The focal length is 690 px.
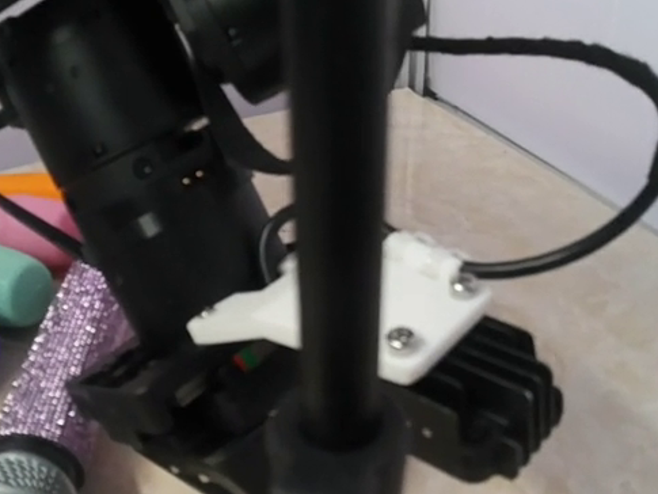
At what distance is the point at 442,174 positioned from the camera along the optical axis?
0.507 meters

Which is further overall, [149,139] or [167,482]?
[167,482]

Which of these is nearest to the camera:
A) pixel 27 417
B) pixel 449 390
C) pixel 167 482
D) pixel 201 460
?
pixel 449 390

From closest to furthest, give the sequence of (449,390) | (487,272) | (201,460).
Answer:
(449,390)
(487,272)
(201,460)

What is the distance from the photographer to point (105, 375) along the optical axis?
20.8 cm

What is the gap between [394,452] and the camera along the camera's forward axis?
0.084m

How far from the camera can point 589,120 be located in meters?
0.510

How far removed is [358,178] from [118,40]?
0.149 m

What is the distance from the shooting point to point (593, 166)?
518mm

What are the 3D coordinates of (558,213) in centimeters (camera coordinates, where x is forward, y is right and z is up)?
(45.6, 15.5, 2.3)

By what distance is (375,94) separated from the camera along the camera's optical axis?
0.061 metres

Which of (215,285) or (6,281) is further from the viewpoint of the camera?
(6,281)

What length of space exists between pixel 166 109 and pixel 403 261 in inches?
3.18

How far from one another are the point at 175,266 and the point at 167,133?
38 mm

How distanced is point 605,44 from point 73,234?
38.5cm

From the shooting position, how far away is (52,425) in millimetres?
244

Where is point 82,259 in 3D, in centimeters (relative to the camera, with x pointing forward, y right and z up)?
(23.3, -8.6, -0.4)

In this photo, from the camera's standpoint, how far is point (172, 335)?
0.200 meters

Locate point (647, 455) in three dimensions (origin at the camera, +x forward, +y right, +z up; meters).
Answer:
(0.279, 0.139, -0.090)

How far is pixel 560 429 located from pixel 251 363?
0.553 ft

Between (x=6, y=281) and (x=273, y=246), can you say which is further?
(x=6, y=281)

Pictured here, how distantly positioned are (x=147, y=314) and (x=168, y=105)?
0.203ft

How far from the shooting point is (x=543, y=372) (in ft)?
0.482
